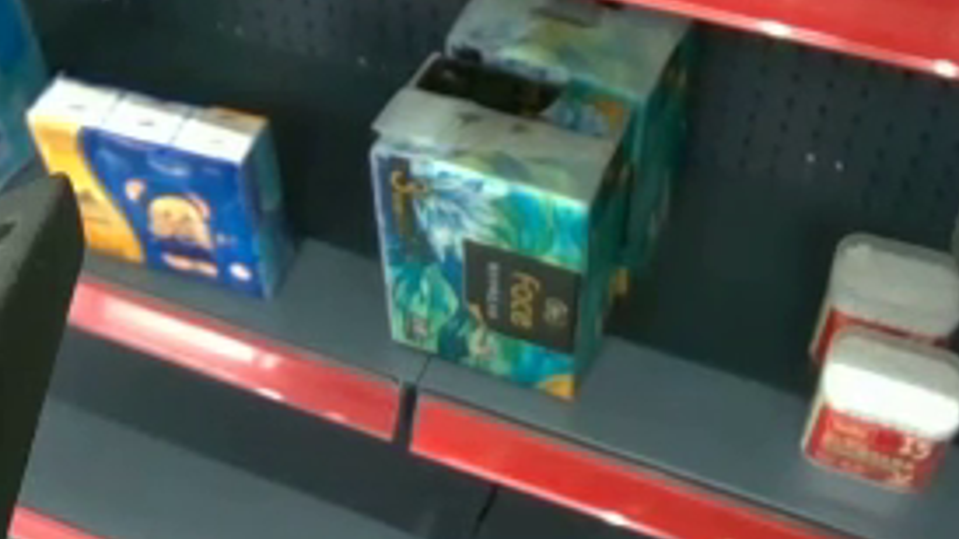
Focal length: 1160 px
Where is the small jar vertically in the frame compared to the teal box at (498, 187), up or down? Answer in JSON. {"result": "down"}
Keeping the teal box at (498, 187) where it is, which way must the small jar be moved to reach it, right or left? Answer in JSON. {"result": "left"}
Is the width of the small jar too great for fingers that open to 4.7 cm? Answer in JSON. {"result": true}
